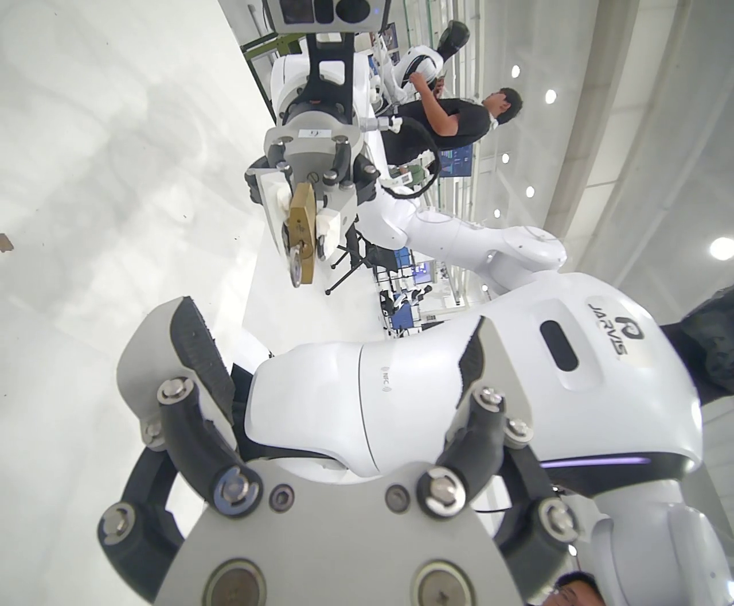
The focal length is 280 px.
The real-world length of the brass lock comes to approximately 53 millimeters.
To grasp the brass lock, the gripper must open about 14 millimeters.
The distance separating the brass lock @ (302,221) and the key @ (295,268) is roughly 25 millimeters.
The distance between the lens and the brass lock is 130 millimeters.
By my estimate, the key is 143 millimeters from the camera.
